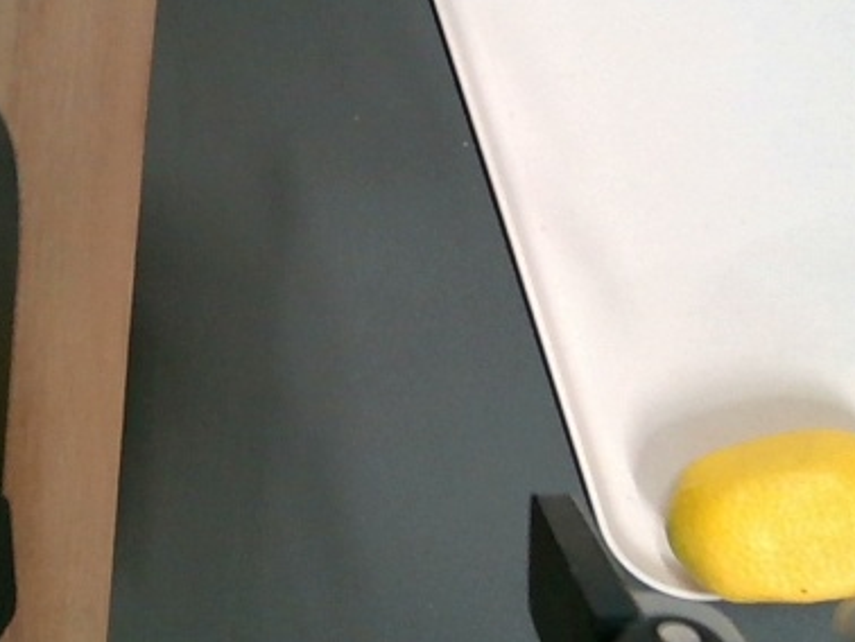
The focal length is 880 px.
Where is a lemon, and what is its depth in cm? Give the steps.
Position in the image: (813, 514)
Edges: (801, 430), (801, 600)
Span in pixels = 600 − 430 = 170 px
True span ≈ 5.4 cm
Depth = focal length × true span / span in pixels = 880 × 5.4 / 170 = 28.0 cm
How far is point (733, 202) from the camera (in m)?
0.321
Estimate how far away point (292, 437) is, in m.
0.381
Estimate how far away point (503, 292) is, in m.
0.351
